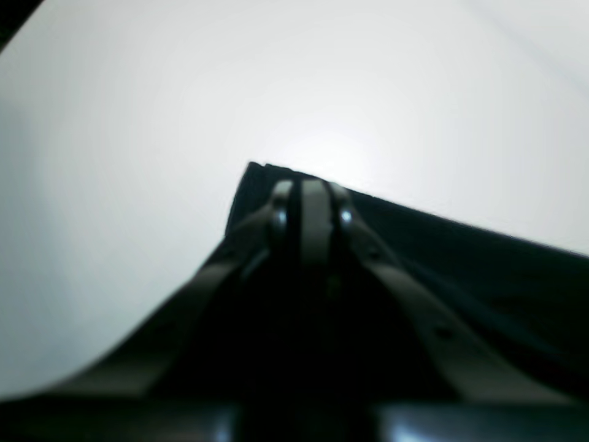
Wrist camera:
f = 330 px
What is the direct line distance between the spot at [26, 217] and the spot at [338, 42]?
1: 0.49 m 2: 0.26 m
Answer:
2
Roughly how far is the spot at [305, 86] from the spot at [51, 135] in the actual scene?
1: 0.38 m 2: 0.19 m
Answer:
2
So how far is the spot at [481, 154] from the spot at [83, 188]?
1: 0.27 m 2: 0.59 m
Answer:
1
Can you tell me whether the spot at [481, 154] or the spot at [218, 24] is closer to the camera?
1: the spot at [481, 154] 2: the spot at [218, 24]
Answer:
1
